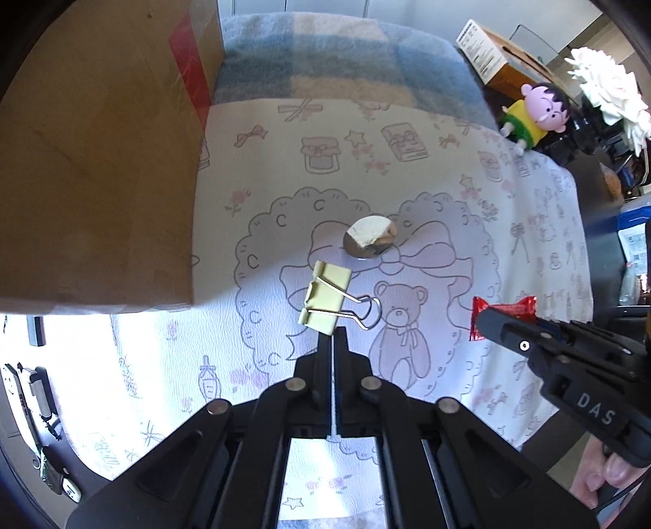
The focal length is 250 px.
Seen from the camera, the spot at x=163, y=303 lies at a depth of 11.2 centimetres.
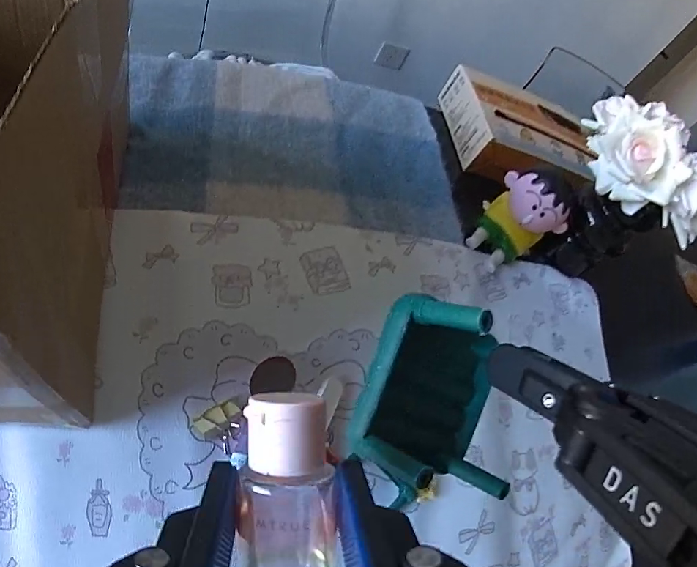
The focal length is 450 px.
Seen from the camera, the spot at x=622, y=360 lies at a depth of 50.7 centimetres.
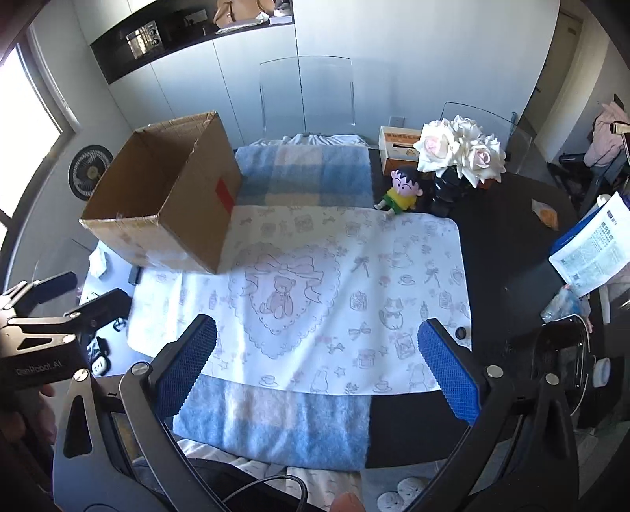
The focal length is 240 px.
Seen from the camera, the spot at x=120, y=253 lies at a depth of 43.9 centimetres.
